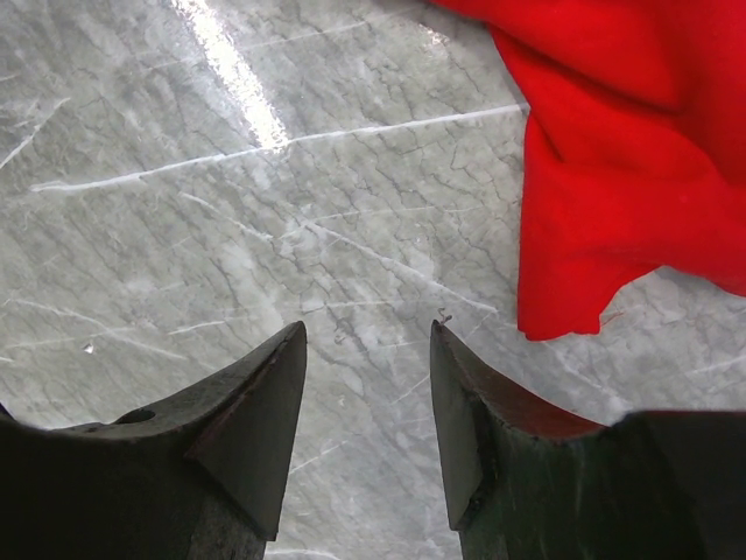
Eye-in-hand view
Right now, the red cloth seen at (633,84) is 0.126 m from the gripper tips.
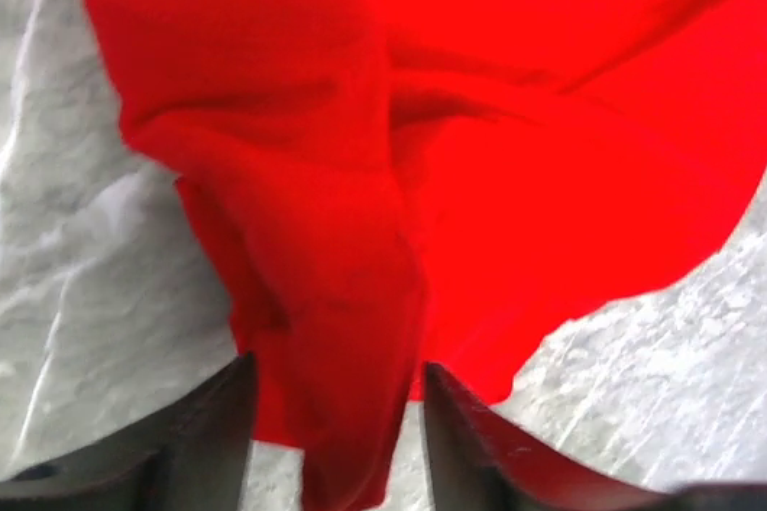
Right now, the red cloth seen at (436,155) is 0.070 m from the gripper tips.
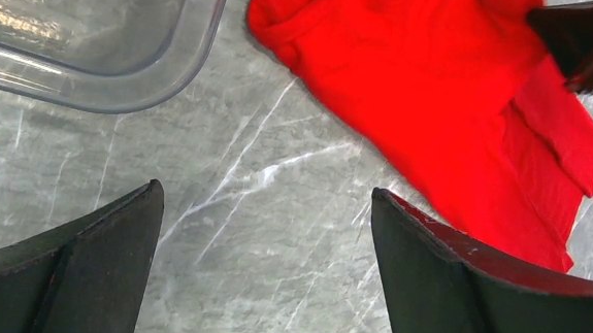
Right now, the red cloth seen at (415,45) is 0.260 m from the gripper tips.
